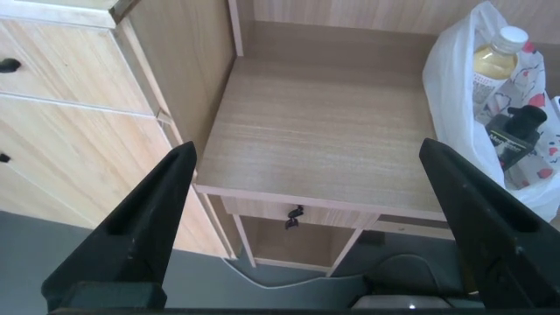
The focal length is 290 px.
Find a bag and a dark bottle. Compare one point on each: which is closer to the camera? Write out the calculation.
Bag: pixel (531, 187), depth ~ 35.3 cm
Dark bottle: pixel (514, 135), depth ~ 39.2 cm
Comparison: 35.3 < 39.2
Answer: bag
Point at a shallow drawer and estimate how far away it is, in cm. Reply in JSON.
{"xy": [243, 206], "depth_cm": 53.2}
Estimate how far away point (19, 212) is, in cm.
103.2
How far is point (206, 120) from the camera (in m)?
0.531
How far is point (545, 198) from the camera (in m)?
0.352
